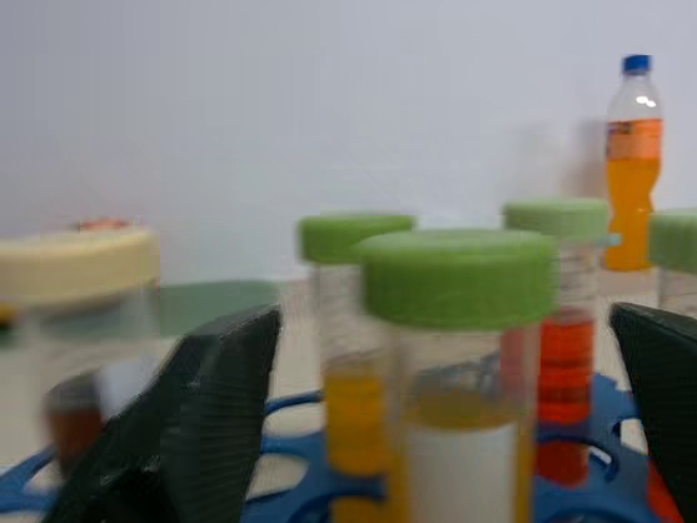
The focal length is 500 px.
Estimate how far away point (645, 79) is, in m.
0.56
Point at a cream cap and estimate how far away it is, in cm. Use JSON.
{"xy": [65, 265], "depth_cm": 10.5}
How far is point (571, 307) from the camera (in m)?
0.16
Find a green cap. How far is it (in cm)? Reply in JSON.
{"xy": [482, 280], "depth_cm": 6.8}
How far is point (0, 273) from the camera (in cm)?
10.1
